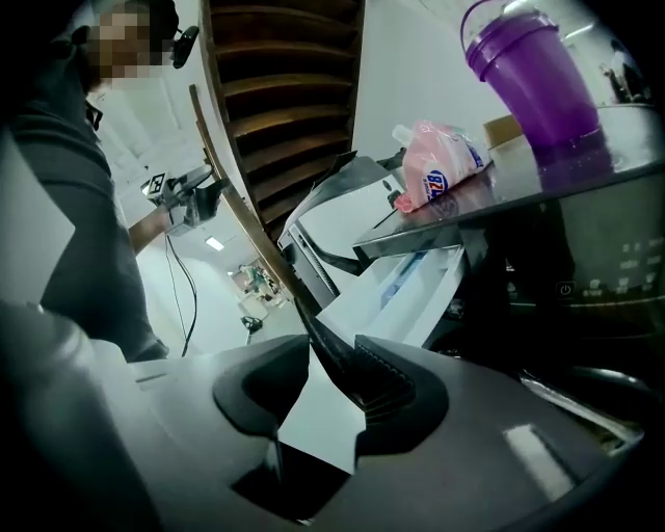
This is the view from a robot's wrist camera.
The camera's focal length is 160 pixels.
Tell me the distance between the pink detergent bag near (x=441, y=166) and point (x=267, y=247). Tell me briefly. Answer: The estimated distance from point (x=267, y=247) to the pink detergent bag near (x=441, y=166) is 1.51 m.
